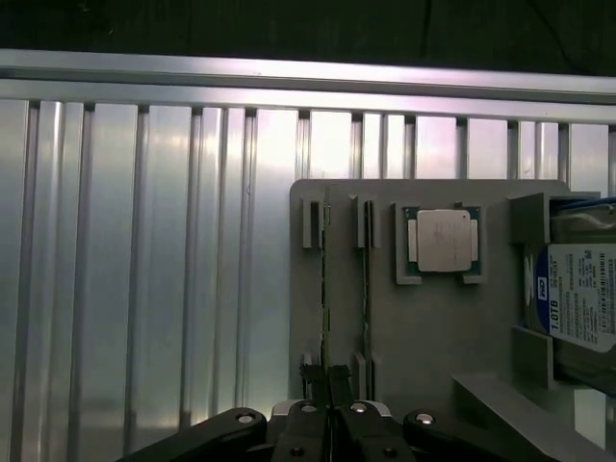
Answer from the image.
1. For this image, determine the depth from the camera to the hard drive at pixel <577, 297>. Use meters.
It's roughly 0.219 meters from the lens.
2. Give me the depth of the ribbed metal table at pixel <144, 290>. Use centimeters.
27.4 centimeters, roughly.
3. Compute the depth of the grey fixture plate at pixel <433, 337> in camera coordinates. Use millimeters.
It's roughly 272 millimeters from the lens.
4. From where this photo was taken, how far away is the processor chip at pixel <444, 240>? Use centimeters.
The depth is 26.1 centimeters.
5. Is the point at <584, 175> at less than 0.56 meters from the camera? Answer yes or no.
yes
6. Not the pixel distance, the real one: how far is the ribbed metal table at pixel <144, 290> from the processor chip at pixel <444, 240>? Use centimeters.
Around 21.6 centimeters.
